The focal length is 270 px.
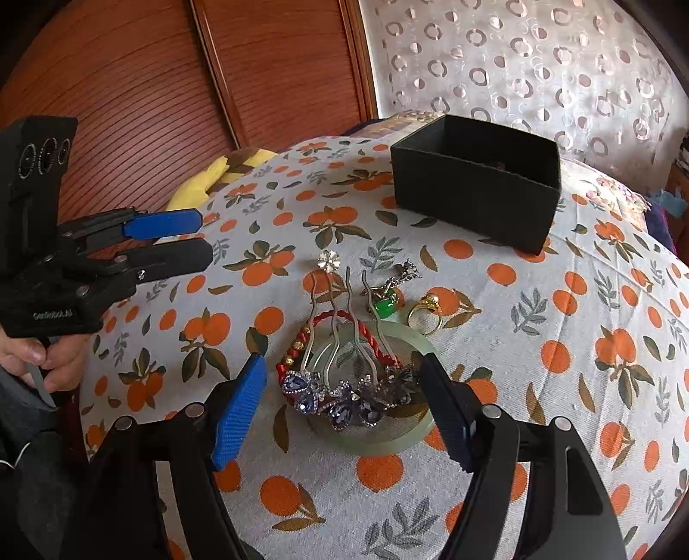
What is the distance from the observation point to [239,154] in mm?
526

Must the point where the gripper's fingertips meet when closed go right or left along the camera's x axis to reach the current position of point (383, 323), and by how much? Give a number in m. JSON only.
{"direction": "right", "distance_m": 0.022}

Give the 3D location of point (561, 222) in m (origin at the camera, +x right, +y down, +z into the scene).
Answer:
(0.198, -0.062, 0.174)

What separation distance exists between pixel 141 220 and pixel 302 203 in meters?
0.154

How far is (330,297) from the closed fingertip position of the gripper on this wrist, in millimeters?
52

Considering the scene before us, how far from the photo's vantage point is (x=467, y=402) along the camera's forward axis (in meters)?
0.076

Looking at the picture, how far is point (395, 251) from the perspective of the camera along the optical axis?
0.607ft

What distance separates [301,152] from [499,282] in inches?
13.17

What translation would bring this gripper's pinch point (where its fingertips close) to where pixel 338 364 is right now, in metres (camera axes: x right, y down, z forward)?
(-0.003, 0.003, 0.010)

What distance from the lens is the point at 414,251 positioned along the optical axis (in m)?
0.182

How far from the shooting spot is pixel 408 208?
0.212 metres

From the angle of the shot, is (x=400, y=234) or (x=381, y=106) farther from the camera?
(x=381, y=106)

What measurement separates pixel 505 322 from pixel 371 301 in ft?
0.271

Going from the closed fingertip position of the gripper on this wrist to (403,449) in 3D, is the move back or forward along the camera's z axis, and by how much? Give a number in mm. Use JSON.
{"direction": "back", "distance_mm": 25}

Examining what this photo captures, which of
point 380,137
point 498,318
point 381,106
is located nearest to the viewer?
point 498,318

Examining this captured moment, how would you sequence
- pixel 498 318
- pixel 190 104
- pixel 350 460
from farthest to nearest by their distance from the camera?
pixel 190 104
pixel 498 318
pixel 350 460

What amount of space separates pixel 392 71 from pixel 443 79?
1.434 feet

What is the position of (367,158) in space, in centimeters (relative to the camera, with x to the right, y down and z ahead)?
(3.0, -16.4, 29.9)

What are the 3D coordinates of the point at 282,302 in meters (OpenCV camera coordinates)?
(-0.041, 0.008, 0.175)

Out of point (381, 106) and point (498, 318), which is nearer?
point (498, 318)

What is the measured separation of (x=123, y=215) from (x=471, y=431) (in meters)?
0.229

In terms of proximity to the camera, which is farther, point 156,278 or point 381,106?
point 381,106

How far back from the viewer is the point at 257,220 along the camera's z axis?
0.250 meters

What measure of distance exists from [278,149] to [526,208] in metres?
0.962

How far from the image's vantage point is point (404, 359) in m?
0.134

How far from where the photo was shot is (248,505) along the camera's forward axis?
0.093m

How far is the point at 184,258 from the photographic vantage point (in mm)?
116
